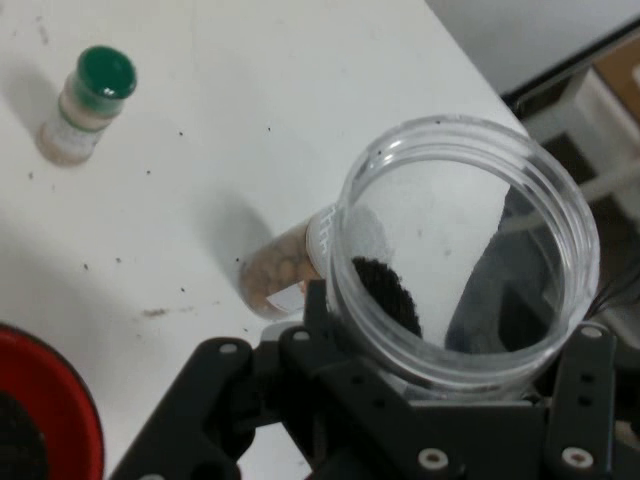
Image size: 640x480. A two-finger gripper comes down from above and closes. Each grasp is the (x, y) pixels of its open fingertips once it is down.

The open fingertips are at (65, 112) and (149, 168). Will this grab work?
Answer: No

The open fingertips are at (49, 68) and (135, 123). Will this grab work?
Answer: Yes

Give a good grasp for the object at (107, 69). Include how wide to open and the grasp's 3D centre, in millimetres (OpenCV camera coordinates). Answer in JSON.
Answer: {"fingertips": [[50, 70], [135, 121]], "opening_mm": 59, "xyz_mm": [-149, -94, 401]}

